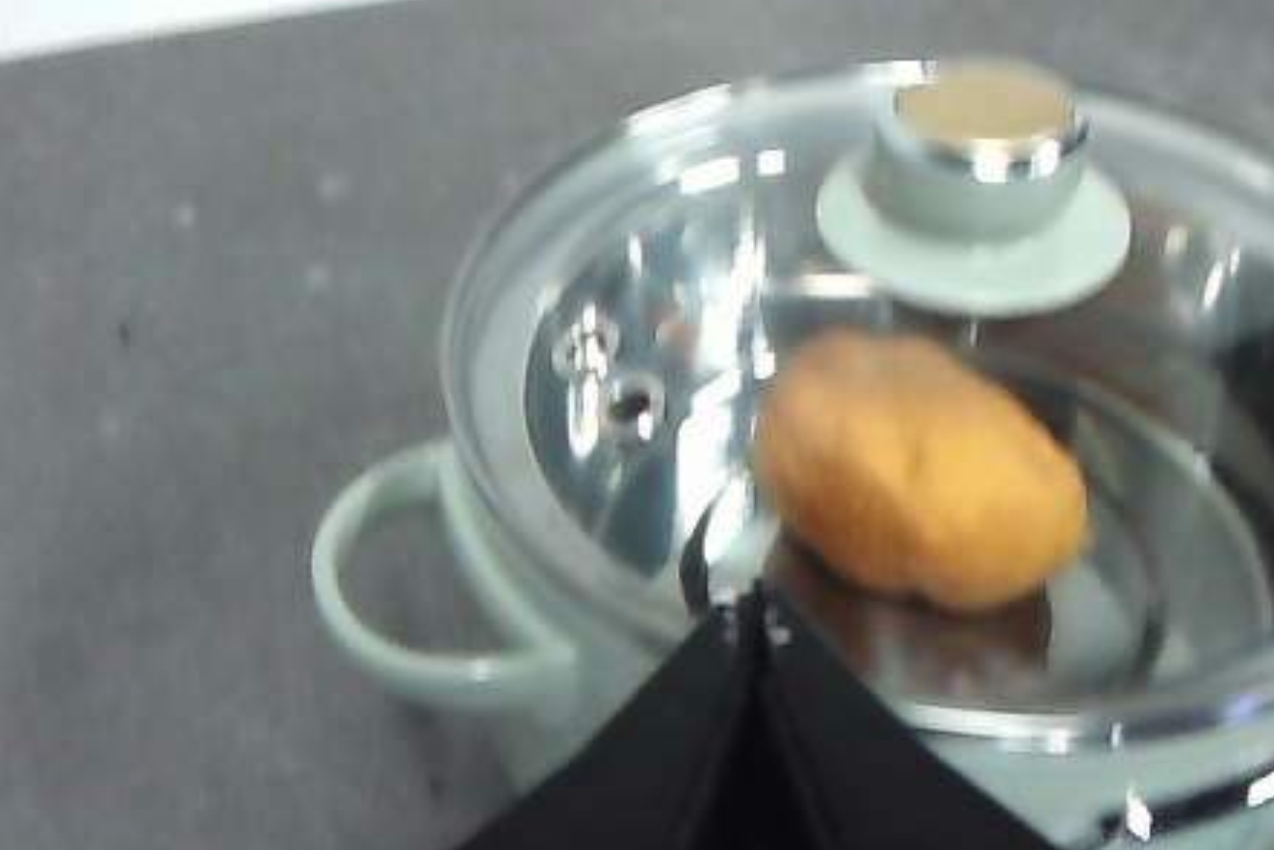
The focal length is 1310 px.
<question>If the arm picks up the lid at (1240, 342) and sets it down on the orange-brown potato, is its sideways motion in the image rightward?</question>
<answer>no</answer>
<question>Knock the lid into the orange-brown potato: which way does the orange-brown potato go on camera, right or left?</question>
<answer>left</answer>
